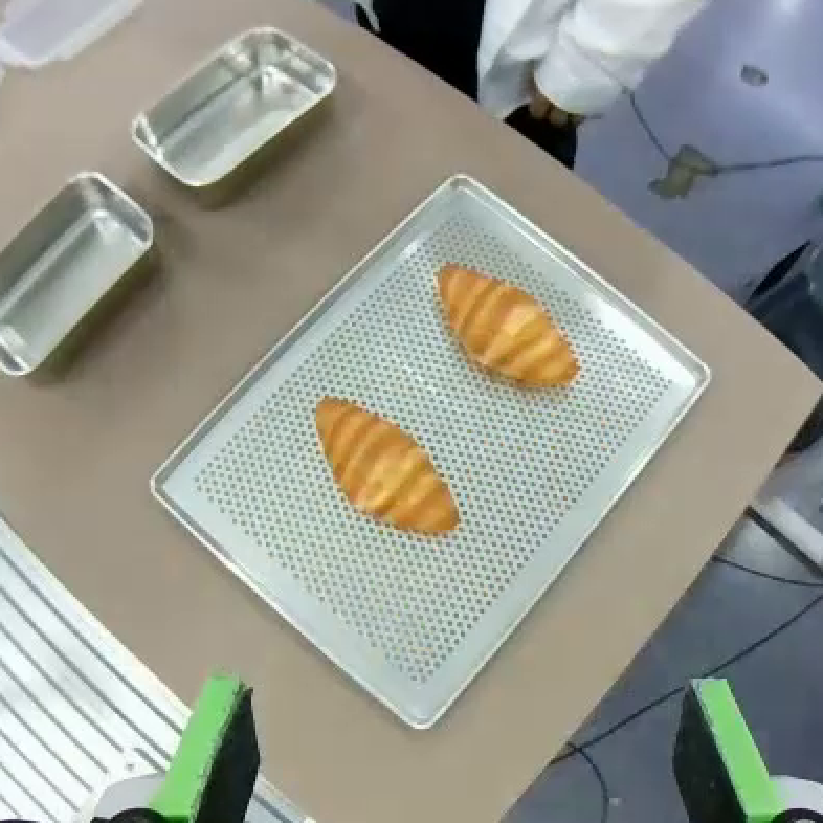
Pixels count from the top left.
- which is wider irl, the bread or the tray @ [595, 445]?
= tray
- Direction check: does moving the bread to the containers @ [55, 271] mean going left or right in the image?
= left
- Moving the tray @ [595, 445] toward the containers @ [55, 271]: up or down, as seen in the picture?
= up
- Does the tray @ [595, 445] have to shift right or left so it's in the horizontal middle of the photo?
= left
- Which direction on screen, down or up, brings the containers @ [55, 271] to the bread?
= down
